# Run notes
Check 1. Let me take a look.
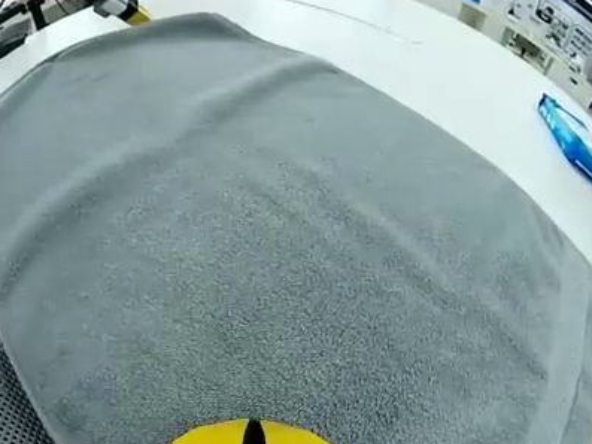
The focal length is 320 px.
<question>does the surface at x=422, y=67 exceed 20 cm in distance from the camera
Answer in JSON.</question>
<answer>{"value": true}</answer>
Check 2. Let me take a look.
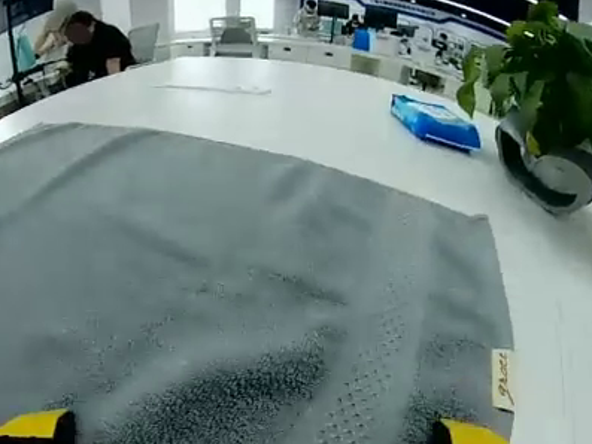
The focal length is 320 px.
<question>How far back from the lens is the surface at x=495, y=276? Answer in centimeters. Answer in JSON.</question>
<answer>{"value_cm": 19.3}</answer>
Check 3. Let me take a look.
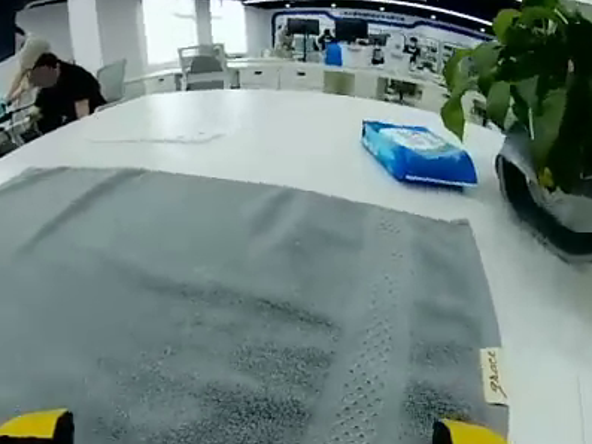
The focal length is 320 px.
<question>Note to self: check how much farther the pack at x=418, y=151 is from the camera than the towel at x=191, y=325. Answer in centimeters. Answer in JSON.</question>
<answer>{"value_cm": 17.8}</answer>
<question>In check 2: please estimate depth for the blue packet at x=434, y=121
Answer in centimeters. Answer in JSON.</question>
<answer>{"value_cm": 41.4}</answer>
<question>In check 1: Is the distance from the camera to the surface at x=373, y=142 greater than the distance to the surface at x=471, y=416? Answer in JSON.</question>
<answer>{"value": true}</answer>
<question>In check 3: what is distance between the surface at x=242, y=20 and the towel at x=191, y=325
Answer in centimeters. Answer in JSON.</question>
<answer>{"value_cm": 693.7}</answer>
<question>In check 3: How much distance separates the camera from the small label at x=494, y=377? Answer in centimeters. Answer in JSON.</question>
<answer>{"value_cm": 13.3}</answer>
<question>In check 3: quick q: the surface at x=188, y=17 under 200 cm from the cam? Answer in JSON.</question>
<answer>{"value": false}</answer>
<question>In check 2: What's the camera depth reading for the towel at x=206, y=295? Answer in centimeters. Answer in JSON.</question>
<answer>{"value_cm": 15.1}</answer>
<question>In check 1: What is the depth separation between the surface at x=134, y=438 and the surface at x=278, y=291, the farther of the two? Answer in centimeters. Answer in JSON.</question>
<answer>{"value_cm": 5.1}</answer>
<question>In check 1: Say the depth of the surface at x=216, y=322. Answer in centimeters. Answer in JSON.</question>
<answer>{"value_cm": 12.9}</answer>
